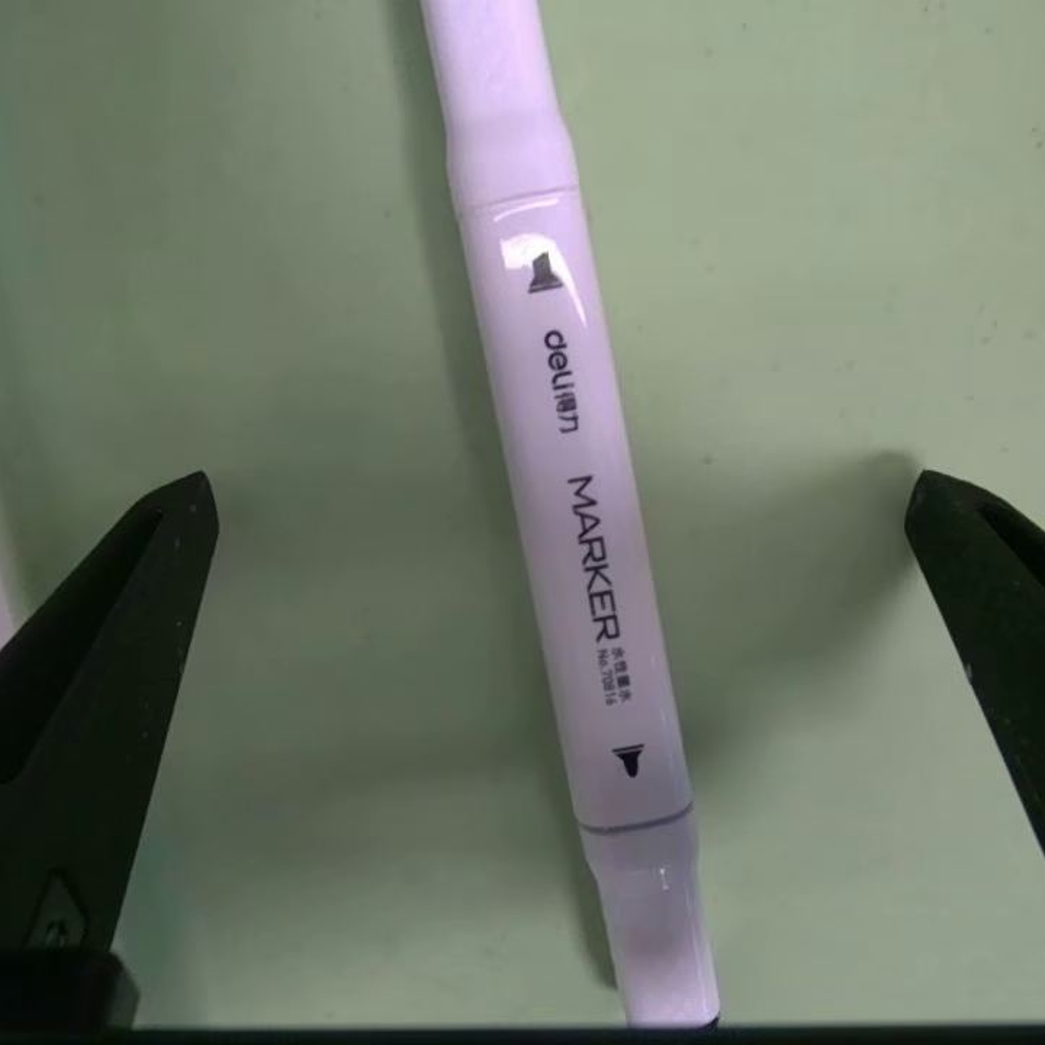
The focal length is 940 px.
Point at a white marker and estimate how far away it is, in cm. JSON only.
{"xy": [508, 140], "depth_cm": 11.3}
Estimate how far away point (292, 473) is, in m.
0.132
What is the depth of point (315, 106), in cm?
12.3
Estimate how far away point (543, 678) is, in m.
0.136
